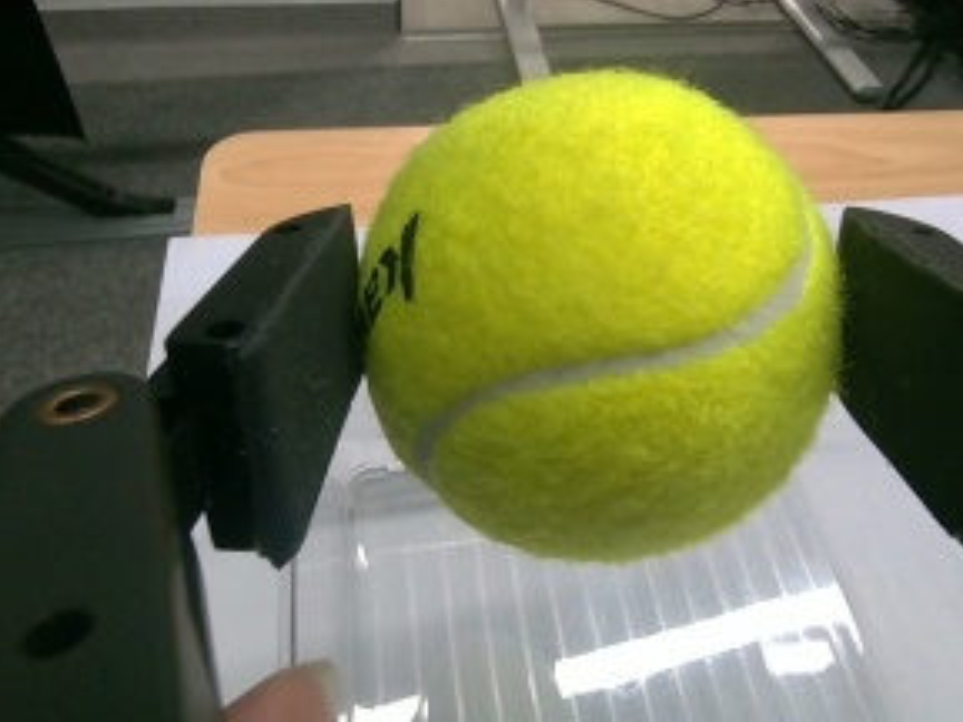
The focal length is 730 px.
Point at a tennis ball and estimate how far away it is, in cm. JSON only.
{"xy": [600, 269], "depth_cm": 8.2}
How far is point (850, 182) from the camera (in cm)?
40.1
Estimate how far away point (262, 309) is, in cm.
8.1
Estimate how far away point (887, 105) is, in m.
1.664
